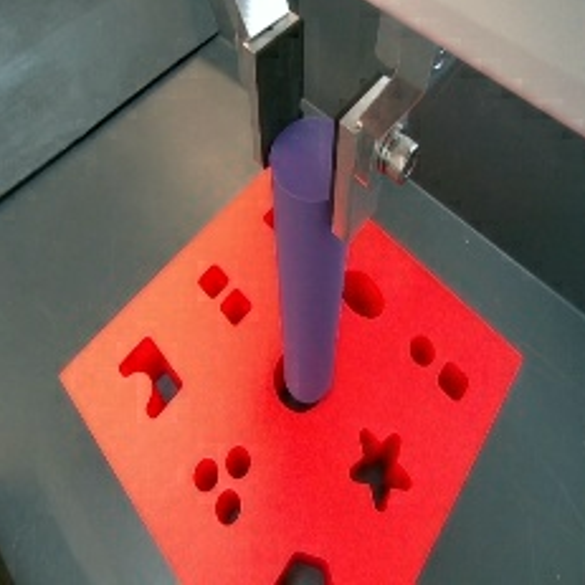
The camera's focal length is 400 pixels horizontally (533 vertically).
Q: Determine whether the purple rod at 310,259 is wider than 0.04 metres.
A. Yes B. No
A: B. No
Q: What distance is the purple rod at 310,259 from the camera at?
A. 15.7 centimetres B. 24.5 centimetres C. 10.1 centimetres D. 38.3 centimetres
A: A. 15.7 centimetres
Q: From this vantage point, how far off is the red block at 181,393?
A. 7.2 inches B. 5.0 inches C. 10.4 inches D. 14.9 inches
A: C. 10.4 inches
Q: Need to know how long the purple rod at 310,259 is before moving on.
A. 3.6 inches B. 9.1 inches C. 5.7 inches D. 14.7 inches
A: C. 5.7 inches
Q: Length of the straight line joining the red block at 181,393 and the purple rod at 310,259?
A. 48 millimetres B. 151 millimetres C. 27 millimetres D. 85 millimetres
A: B. 151 millimetres
